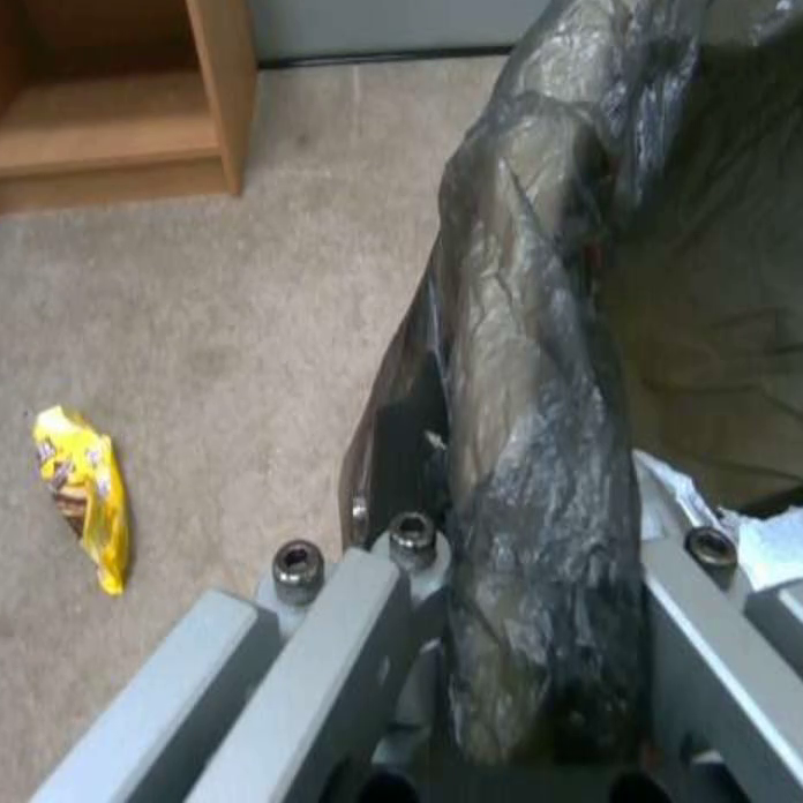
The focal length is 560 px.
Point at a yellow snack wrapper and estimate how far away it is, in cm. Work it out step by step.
Position in the image: (77, 466)
Edge pixels: (58, 508), (123, 490)
Apparent size = sqrt((123 - 58)^2 + (508 - 490)^2) = 67 px
Physical size: about 7.3 cm
Distance from the camera = focal length * physical size / apparent size = 560 * 7.3 / 67 = 61.0 cm
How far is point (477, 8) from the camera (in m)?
1.02
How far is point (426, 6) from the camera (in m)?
1.02
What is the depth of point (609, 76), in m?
0.13
